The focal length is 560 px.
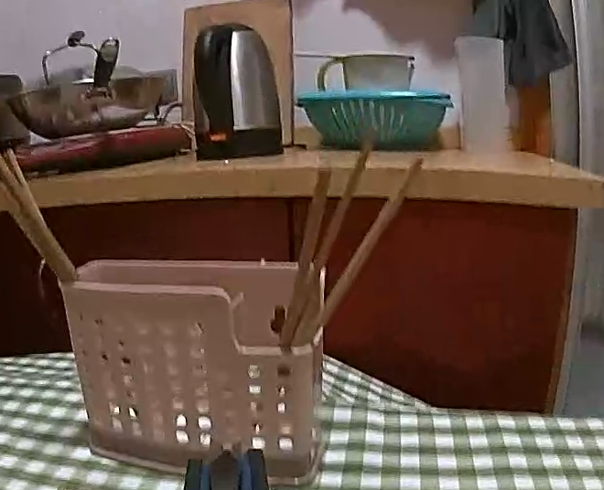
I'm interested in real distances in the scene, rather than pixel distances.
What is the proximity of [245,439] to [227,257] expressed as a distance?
41.1cm

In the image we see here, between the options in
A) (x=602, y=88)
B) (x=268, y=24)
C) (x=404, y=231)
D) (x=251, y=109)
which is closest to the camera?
(x=404, y=231)

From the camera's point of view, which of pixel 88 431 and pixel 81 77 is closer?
pixel 88 431

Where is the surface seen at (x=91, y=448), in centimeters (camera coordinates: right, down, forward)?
(-16.7, 16.0, 40.4)

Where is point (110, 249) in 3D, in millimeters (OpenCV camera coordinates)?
(-276, 2, 785)

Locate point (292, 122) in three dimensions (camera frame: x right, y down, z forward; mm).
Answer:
(-16, -261, 1172)

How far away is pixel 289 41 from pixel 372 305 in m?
0.70

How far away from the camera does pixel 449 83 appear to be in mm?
1165

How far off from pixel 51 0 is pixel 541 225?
1296 millimetres

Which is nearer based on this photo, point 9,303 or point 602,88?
point 9,303

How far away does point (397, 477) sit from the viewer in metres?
0.37

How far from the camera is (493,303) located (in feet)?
2.28

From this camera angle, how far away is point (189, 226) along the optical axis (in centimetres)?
75.3

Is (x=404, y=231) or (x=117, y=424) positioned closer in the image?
(x=117, y=424)

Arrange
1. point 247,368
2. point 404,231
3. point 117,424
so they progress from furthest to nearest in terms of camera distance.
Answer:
point 404,231
point 117,424
point 247,368

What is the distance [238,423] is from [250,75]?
2.112ft

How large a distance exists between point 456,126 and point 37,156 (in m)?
0.81

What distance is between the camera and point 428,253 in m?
0.70

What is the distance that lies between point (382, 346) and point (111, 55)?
0.57 metres

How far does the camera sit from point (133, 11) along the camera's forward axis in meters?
1.26

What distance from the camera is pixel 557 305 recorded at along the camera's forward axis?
67.8 cm

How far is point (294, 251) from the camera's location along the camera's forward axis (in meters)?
0.73

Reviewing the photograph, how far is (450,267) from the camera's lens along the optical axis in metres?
0.70
